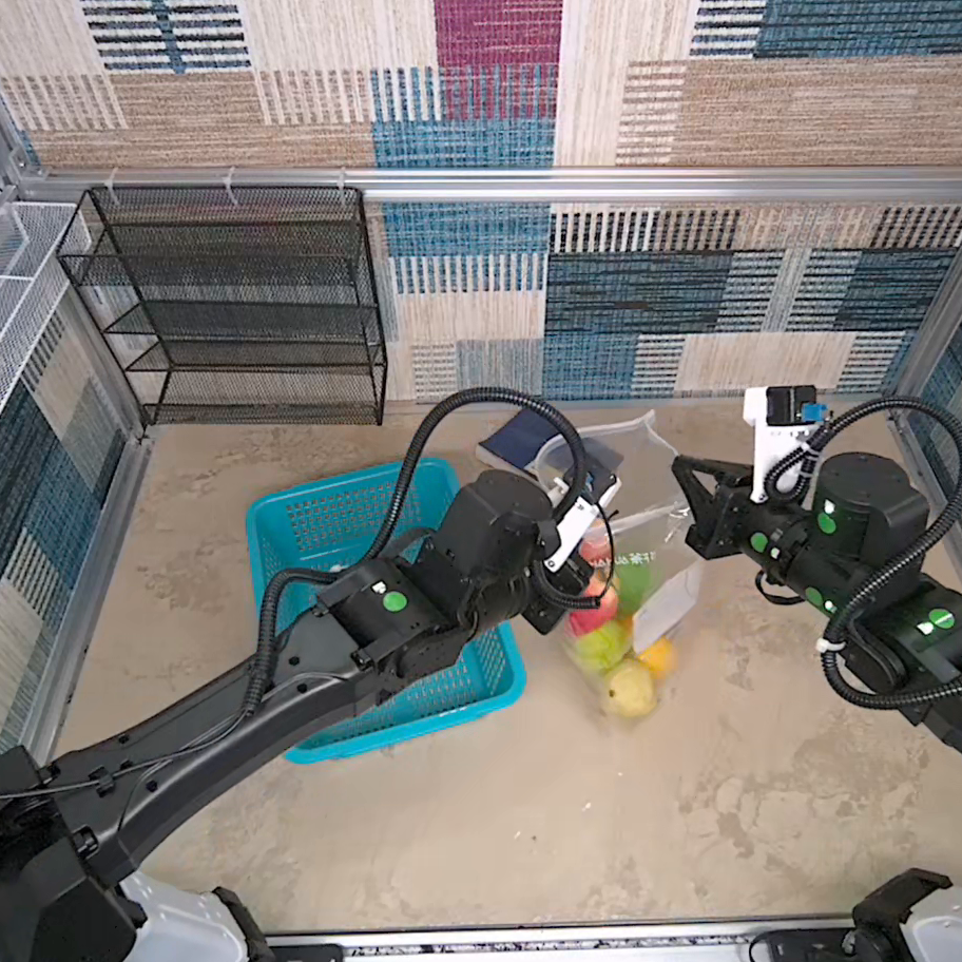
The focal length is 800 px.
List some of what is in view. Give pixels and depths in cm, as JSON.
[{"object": "black wire shelf rack", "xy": [261, 304], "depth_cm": 111.7}]
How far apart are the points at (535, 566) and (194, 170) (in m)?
0.67
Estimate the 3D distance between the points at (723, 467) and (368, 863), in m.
0.54
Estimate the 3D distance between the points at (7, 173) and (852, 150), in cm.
99.1
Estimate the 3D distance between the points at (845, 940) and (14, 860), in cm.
72.0
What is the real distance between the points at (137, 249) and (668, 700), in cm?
87.2
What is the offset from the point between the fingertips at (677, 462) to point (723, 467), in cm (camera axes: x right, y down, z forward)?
2.1, 0.6, -6.9
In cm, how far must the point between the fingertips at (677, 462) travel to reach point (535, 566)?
18.6
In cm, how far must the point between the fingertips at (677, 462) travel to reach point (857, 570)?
21.1
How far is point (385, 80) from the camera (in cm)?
87.8
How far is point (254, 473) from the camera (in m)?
1.16
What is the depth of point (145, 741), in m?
0.44
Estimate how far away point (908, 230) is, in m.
1.05
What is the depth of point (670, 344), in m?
1.19
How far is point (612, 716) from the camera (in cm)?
85.9
